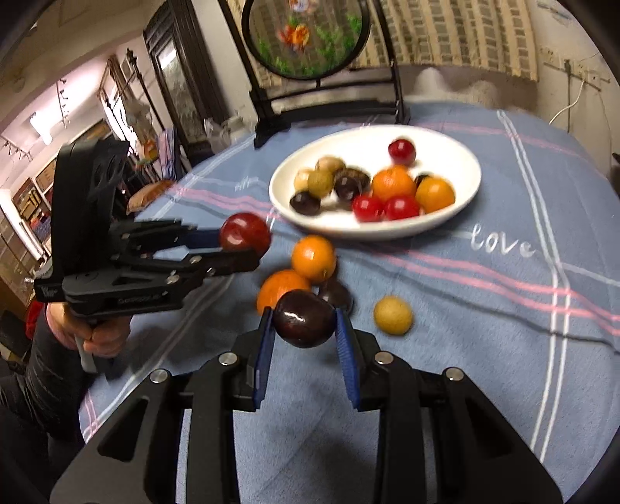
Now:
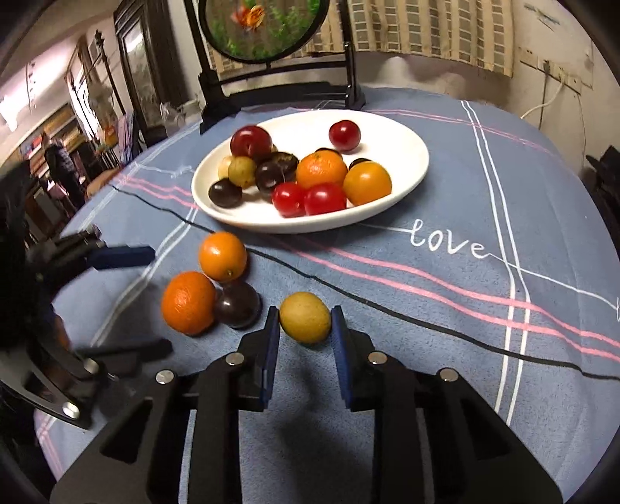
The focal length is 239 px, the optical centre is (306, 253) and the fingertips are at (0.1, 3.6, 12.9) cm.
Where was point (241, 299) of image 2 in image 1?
[338, 294]
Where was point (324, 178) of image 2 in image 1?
[399, 190]
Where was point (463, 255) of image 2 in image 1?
[515, 253]
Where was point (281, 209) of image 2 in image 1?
[361, 217]
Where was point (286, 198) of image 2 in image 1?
[366, 208]
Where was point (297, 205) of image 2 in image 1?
[375, 214]
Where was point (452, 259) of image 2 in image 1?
[506, 257]
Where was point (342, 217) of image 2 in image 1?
[419, 224]
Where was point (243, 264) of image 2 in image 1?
[334, 265]
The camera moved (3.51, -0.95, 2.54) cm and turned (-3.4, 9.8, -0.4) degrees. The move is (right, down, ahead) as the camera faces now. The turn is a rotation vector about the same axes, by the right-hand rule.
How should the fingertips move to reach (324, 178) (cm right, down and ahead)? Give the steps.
Match in image 1: (399, 190)
Lens distortion: too large to triangulate
Depth by eye ≈ 18.5 cm
Right of the camera ≈ 1.4 cm
Down from the camera ≈ -6.0 cm
Offset = (right, down, depth) - fingertips = (1.4, -6.0, 18.5) - (0.1, 3.6, 12.9) = (1.3, -9.6, 5.6) cm
Is that point where the fingertips would close? no
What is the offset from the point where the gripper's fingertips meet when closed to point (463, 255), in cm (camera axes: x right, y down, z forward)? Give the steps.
Match in image 1: (515, 253)
Lens distortion: significant, but it mostly cancels in the depth
Without the rotation = (515, 253) rotated by (3.4, -9.8, 0.4) degrees = (452, 241)
Disparity in y = 241 - 255 = -14 px
Pixels from centre = 241 - 253 = -12 px
Depth = (focal length · move down - pixels from centre · move ahead) / disparity = (239 · (-0.95) - (-12) · 2.54) / (-14) = (-227.05 - (-30.48)) / (-14) = -196.57 / (-14) = 14.0 cm
Right of the camera ≈ 10.9 cm
Down from the camera ≈ 0.2 cm
Offset = (right, down, depth) - fingertips = (10.9, 0.2, 14.0) - (0.1, 3.6, 12.9) = (10.8, -3.4, 1.1) cm
Is that point where the fingertips would close? no
